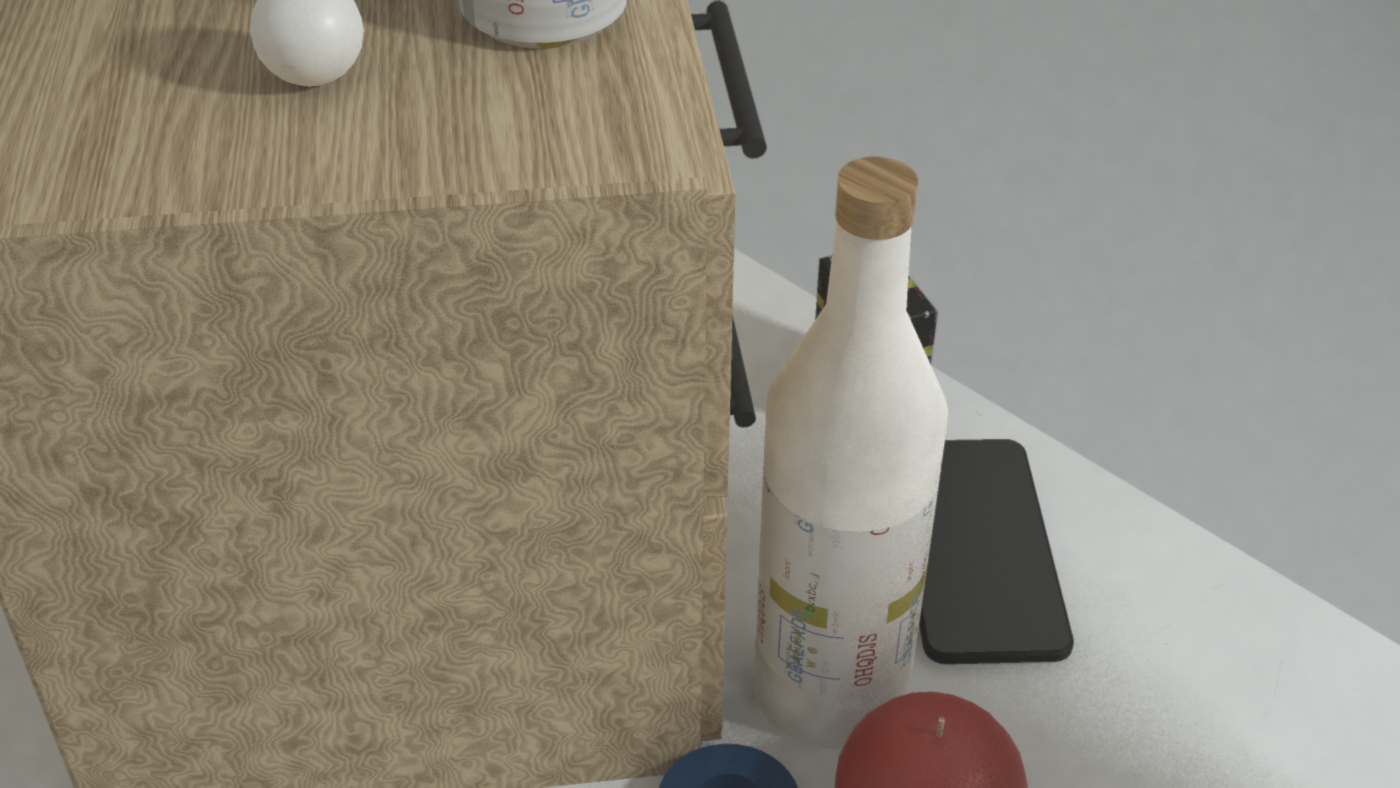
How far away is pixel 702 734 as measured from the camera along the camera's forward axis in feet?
2.64

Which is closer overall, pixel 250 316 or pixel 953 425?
pixel 250 316

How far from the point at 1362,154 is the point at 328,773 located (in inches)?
78.12

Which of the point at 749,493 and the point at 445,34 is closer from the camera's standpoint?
the point at 445,34

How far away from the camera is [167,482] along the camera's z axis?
643 millimetres

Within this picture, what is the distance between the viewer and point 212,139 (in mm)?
606

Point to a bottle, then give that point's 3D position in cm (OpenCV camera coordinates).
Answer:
(849, 479), at (6.1, 3.5, 69.7)

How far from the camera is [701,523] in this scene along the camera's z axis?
2.280 feet

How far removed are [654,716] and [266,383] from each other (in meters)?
0.26

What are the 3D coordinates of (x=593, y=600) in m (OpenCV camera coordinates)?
(-0.044, 0.086, 0.717)

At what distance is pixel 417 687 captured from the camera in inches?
29.14

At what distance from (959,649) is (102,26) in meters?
0.49

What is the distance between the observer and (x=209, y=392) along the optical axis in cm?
61.6

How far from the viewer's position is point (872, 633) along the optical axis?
0.76 metres

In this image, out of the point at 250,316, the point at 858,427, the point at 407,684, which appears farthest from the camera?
the point at 407,684

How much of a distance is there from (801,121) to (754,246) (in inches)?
11.77

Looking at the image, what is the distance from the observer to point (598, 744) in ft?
2.57

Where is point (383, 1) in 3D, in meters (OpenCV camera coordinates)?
(-0.125, -0.155, 0.679)
